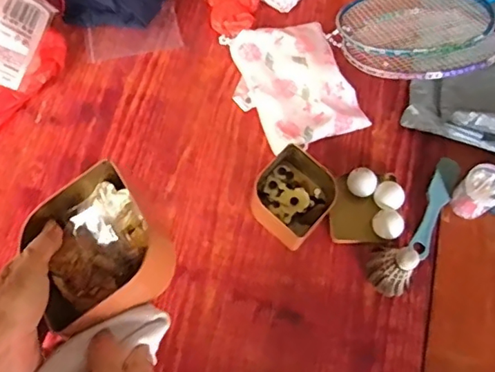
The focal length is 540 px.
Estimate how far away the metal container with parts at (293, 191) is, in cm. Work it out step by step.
Edges: (321, 164), (266, 229)
Actual size ≈ 11.5 cm
Size in the image = √((321 − 266)² + (229 − 164)²) = 85 px
Distance = focal length × actual size / size in the image = 540 × 11.5 / 85 = 73.1 cm
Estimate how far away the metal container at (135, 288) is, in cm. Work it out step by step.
Edges: (44, 319), (166, 231)
Actual size ≈ 11.8 cm
Size in the image = √((166 − 44)² + (319 − 231)²) = 150 px
Distance = focal length × actual size / size in the image = 540 × 11.8 / 150 = 42.5 cm
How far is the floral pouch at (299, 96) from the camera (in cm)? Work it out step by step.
Edges: (249, 29), (307, 145)
Actual size ≈ 19.5 cm
Size in the image = √((307 − 249)² + (145 − 29)²) = 130 px
Distance = focal length × actual size / size in the image = 540 × 19.5 / 130 = 81.0 cm
